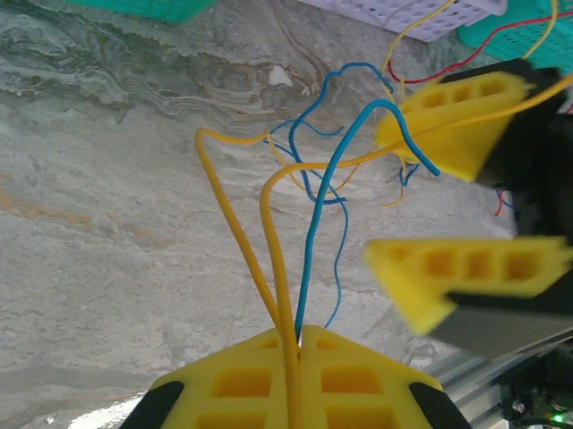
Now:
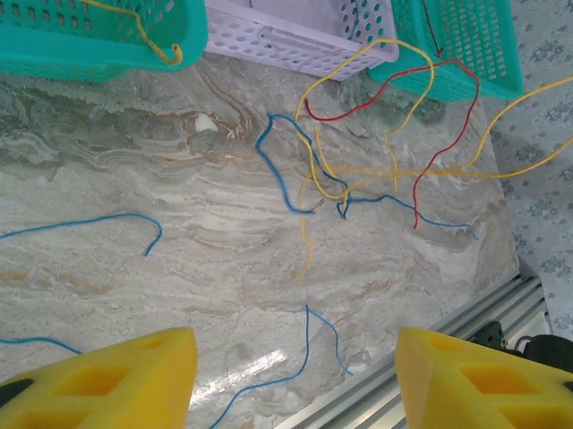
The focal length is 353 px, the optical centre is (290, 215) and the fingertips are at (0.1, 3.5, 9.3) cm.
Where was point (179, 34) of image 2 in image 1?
out of view
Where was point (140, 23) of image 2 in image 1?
out of view
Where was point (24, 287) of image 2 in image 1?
[88, 231]
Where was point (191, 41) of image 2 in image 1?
out of view
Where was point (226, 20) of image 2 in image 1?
out of view
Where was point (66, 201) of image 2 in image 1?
[134, 146]
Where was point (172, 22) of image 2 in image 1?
out of view
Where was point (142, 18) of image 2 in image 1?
out of view
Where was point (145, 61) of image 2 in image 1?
out of view
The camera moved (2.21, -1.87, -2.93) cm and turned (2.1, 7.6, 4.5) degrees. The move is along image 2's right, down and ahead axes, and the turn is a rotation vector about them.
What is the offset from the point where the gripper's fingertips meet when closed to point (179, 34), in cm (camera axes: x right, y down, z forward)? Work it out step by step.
In image 1: out of view, so can't triangulate
Depth ≈ 21.5 cm
Right of the camera ≈ -6.9 cm
Down from the camera ≈ -11.2 cm
From the fingertips = (right, down, depth) - fingertips = (-6.9, -11.2, 21.5) - (0.1, 3.5, 9.3) = (-7.0, -14.7, 12.2) cm
Would the fingertips close on that exact spot? no
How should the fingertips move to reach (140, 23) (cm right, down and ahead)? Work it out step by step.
In image 1: out of view, so can't triangulate
Depth ≈ 24.2 cm
Right of the camera ≈ -10.5 cm
Down from the camera ≈ -13.3 cm
From the fingertips = (right, down, depth) - fingertips = (-10.5, -13.3, 24.2) - (0.1, 3.5, 9.3) = (-10.6, -16.8, 14.9) cm
Would the fingertips close on that exact spot? no
